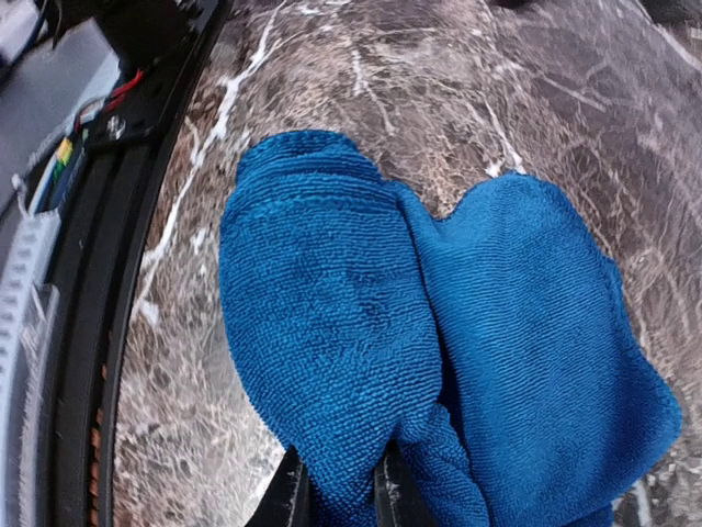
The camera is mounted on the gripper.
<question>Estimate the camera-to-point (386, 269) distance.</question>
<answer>It's about 0.098 m away.</answer>
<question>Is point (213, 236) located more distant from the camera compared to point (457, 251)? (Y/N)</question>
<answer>Y</answer>
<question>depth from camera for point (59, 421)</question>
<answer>0.140 m from the camera.</answer>
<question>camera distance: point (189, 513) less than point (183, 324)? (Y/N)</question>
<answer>Y</answer>
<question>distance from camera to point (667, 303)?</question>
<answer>About 0.121 m from the camera.</answer>
